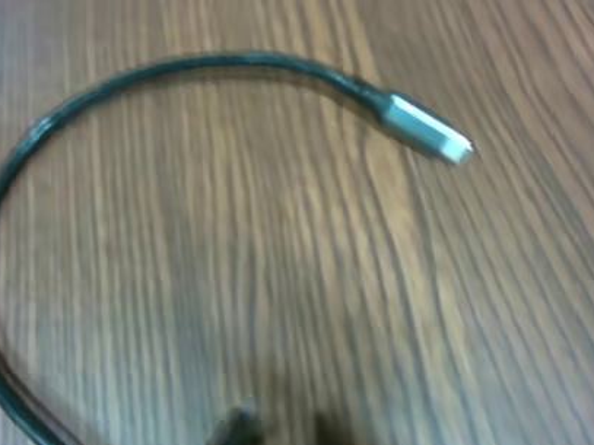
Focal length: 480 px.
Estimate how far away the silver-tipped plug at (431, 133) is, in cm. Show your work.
Actual size ~ 3.2 cm
Edge pixels: (384, 107), (470, 155)
Size in pixels = sqrt((470 - 384)**2 + (155 - 107)**2) = 98 px
Depth = focal length * actual size / size in pixels = 480 * 3.2 / 98 = 15.7 cm
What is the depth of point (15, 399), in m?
0.131
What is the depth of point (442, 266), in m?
0.141
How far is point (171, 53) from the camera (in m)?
0.167
